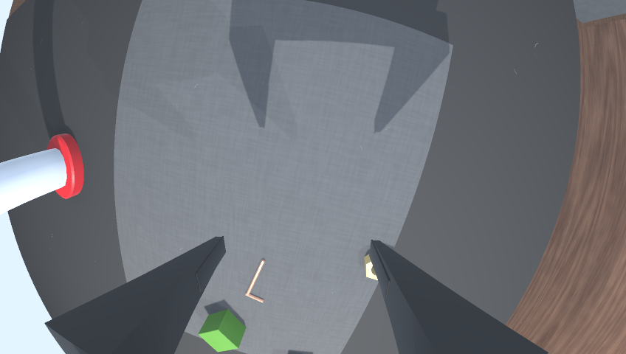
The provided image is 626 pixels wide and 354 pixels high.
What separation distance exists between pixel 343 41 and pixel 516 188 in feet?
0.76

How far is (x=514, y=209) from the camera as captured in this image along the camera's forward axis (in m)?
0.21

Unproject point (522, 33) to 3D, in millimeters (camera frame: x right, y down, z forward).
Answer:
(221, -152, 160)

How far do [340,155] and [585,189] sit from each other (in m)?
0.45

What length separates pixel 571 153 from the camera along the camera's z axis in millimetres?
185

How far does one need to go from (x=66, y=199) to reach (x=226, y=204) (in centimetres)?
29.9

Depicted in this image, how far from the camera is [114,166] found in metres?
0.22

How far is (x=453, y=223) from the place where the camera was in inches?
8.45

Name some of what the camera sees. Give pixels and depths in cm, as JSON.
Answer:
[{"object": "block", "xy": [222, 331], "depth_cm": 22.5}, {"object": "hex key", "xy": [254, 281], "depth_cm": 23.8}]

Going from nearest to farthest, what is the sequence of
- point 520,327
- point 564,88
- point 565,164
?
point 564,88 → point 565,164 → point 520,327

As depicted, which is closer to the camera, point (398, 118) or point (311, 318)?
point (398, 118)

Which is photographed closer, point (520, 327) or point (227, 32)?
point (227, 32)

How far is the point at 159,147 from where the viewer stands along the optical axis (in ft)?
0.69

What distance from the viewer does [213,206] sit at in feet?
0.73

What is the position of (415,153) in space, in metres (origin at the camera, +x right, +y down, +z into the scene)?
(0.089, -0.020, 0.200)

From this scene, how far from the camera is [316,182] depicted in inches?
8.31

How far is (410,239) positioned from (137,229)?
305mm

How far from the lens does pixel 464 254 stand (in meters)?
0.22
